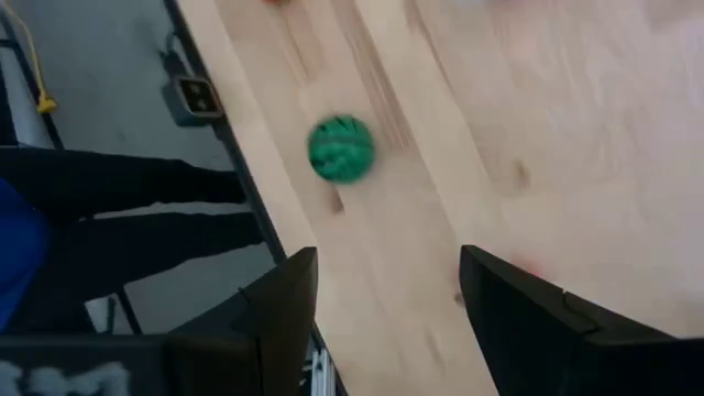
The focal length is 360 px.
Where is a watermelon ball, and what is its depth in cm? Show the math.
Position in the image: (341, 143)
Edge pixels: (341, 116), (341, 183)
Size in the image = 183 - 116 = 67 px
Real size ≈ 5.8 cm
Distance from the camera = focal length · real size / size in the image = 360 · 5.8 / 67 = 31.2 cm
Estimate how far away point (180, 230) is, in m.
0.864
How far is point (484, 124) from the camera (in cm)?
30.4
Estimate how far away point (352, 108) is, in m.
0.344
